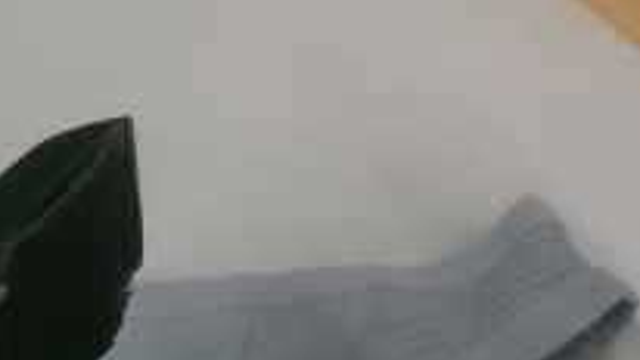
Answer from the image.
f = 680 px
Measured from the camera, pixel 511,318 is 189 mm away.
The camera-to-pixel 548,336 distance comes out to 184 mm.
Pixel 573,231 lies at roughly 243 mm from the camera.
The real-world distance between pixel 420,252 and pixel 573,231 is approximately 57 mm.
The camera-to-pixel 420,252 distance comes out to 239 mm.
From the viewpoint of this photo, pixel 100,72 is 296 mm away.
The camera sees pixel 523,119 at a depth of 277 mm.
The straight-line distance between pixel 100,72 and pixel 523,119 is 183 mm.
